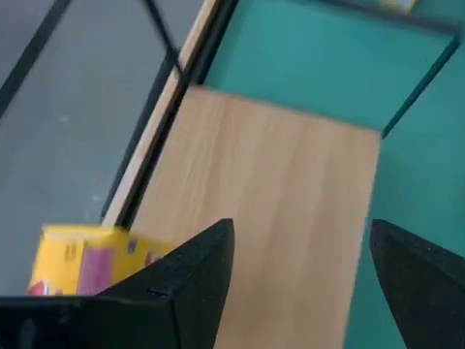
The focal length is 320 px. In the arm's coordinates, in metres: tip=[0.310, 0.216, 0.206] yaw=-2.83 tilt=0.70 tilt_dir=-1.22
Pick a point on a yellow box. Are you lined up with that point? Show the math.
Yellow box: pixel (89, 261)
Going straight down, the gripper lands at: (295, 267)
Error right in the picture: about -0.100 m
Error up in the picture: about -0.007 m
Picture right, in the arm's axes = (cos(yaw), sin(yaw)) = (cos(-2.83), sin(-2.83)) = (-0.952, -0.307)
Picture up, in the arm's axes = (-sin(yaw), cos(yaw)) = (0.307, -0.952)
Move = error right * picture right + error up * picture up = -0.100 * (-0.952, -0.307) + (-0.007) * (0.307, -0.952) = (0.093, 0.037) m
Target = tip + move = (0.310, 0.216) + (0.093, 0.037) = (0.403, 0.253) m
Length of the move = sqrt(0.093^2 + 0.037^2) = 0.100 m
Lined up (within 0.02 m)? 0.100 >= 0.02, so no
